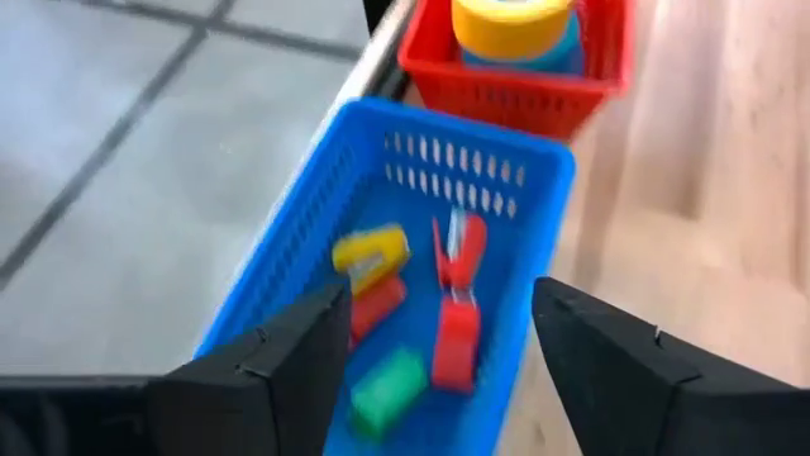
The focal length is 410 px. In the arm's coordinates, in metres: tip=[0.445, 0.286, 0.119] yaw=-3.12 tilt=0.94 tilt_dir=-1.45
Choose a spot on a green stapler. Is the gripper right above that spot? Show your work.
Green stapler: at (389, 389)
Where the gripper would land: (457, 374)
Offset right in the image ≈ -0.028 m
Offset up in the image ≈ -0.006 m
Image right, in the arm's axes = (cos(yaw), sin(yaw)) = (cos(-3.12), sin(-3.12)) = (-1.000, -0.022)
Image up, in the arm's axes = (-sin(yaw), cos(yaw)) = (0.022, -1.000)
Move = offset right × image right + offset up × image up = -0.028 × (-1.000, -0.022) + (-0.006) × (0.022, -1.000) = (0.028, 0.007) m
New position = tip + move = (0.445, 0.286) + (0.028, 0.007) = (0.473, 0.293) m
Distance to move = √(0.028² + 0.007²) = 0.029 m
Lined up (within 0.02 m)? 0.029 ≥ 0.02, so no
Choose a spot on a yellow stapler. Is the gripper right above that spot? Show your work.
Yellow stapler: at (371, 253)
Where the gripper would land: (457, 374)
Offset right in the image ≈ -0.037 m
Offset up in the image ≈ 0.055 m
Image right, in the arm's axes = (cos(yaw), sin(yaw)) = (cos(-3.12), sin(-3.12)) = (-1.000, -0.022)
Image up, in the arm's axes = (-sin(yaw), cos(yaw)) = (0.022, -1.000)
Move = offset right × image right + offset up × image up = -0.037 × (-1.000, -0.022) + 0.055 × (0.022, -1.000) = (0.038, -0.054) m
New position = tip + move = (0.445, 0.286) + (0.038, -0.054) = (0.483, 0.232) m
Distance to move = √(0.038² + (-0.054)²) = 0.066 m
Lined up (within 0.02 m)? 0.066 ≥ 0.02, so no
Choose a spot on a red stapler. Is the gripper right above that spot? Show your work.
Red stapler: at (458, 304)
Where the gripper would land: (457, 374)
Offset right in the image ≈ 0.003 m
Offset up in the image ≈ 0.028 m
Image right, in the arm's axes = (cos(yaw), sin(yaw)) = (cos(-3.12), sin(-3.12)) = (-1.000, -0.022)
Image up, in the arm's axes = (-sin(yaw), cos(yaw)) = (0.022, -1.000)
Move = offset right × image right + offset up × image up = 0.003 × (-1.000, -0.022) + 0.028 × (0.022, -1.000) = (-0.002, -0.028) m
New position = tip + move = (0.445, 0.286) + (-0.002, -0.028) = (0.443, 0.258) m
Distance to move = √((-0.002)² + (-0.028)²) = 0.028 m
Lined up (within 0.02 m)? 0.028 ≥ 0.02, so no
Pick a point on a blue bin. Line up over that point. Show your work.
Blue bin: at (532, 151)
Where the gripper would land: (457, 374)
Offset right in the image ≈ 0.039 m
Offset up in the image ≈ 0.080 m
Image right, in the arm's axes = (cos(yaw), sin(yaw)) = (cos(-3.12), sin(-3.12)) = (-1.000, -0.022)
Image up, in the arm's axes = (-sin(yaw), cos(yaw)) = (0.022, -1.000)
Move = offset right × image right + offset up × image up = 0.039 × (-1.000, -0.022) + 0.080 × (0.022, -1.000) = (-0.037, -0.081) m
New position = tip + move = (0.445, 0.286) + (-0.037, -0.081) = (0.408, 0.205) m
Distance to move = √((-0.037)² + (-0.081)²) = 0.089 m
Lined up before the move (within 0.02 m)? 0.089 ≥ 0.02, so no
